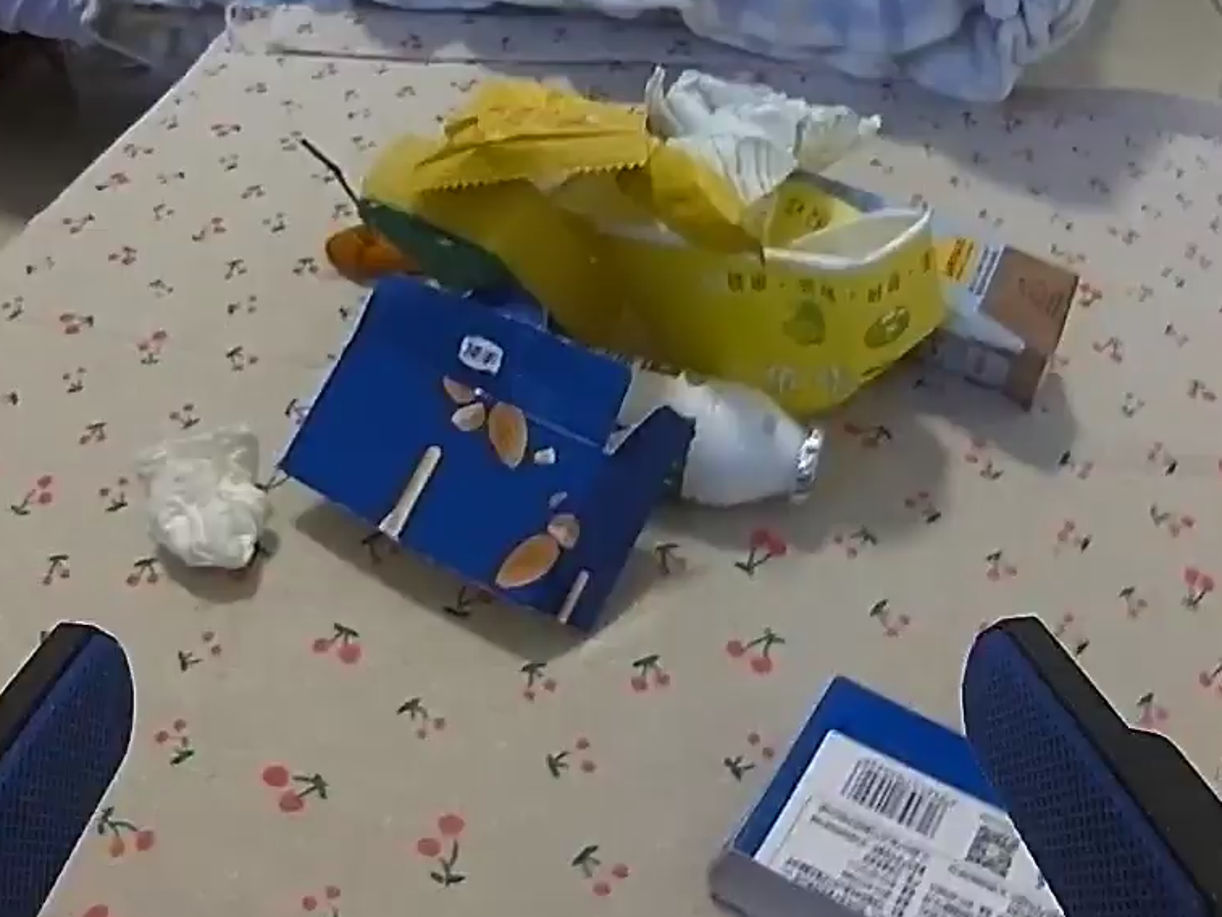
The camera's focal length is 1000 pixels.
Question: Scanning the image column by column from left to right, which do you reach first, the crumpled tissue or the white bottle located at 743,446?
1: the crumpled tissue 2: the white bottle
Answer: 1

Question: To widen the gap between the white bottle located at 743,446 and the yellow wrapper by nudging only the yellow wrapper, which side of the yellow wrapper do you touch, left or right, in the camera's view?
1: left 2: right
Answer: 2

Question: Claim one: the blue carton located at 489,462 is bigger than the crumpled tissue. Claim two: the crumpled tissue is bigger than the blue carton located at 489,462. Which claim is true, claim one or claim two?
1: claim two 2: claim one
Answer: 2

